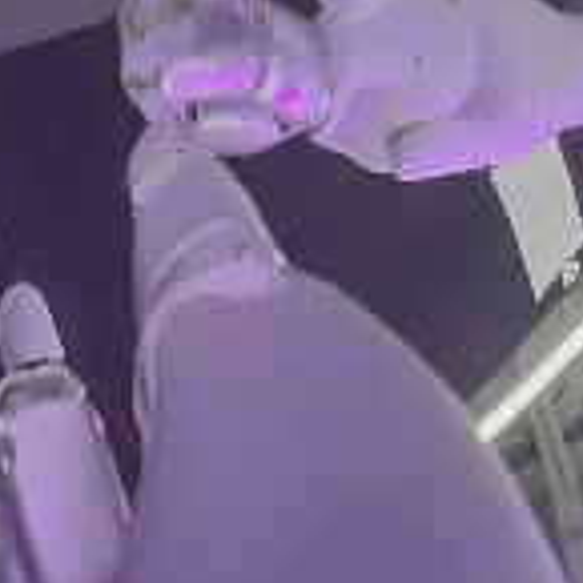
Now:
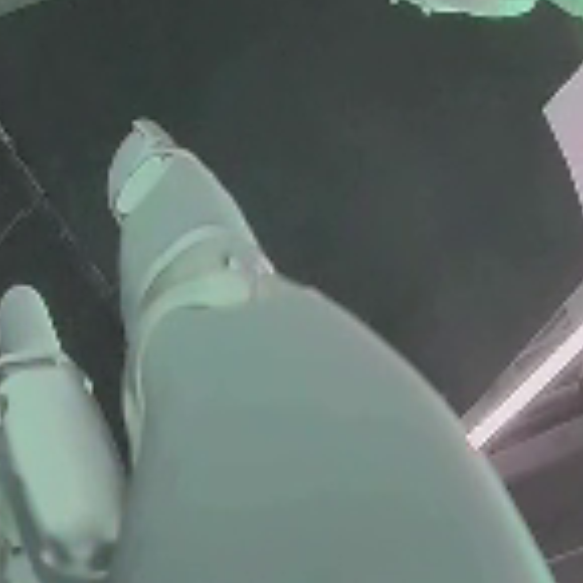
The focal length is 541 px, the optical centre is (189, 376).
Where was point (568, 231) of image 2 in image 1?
[513, 289]
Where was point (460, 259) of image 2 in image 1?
[405, 315]
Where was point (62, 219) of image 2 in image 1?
[14, 262]
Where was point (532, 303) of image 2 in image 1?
[476, 359]
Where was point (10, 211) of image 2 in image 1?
out of view
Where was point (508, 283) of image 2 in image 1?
[452, 339]
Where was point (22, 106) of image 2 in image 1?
out of view
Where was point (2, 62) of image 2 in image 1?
out of view
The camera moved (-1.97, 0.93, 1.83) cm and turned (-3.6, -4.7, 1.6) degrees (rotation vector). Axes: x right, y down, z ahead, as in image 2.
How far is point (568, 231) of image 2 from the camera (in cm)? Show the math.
Same point in image 1: (513, 289)
Lens distortion: too large to triangulate
Depth ≈ 103.4 cm
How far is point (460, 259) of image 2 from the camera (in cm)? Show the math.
Same point in image 1: (405, 315)
Lens distortion: too large to triangulate
Depth ≈ 108.6 cm
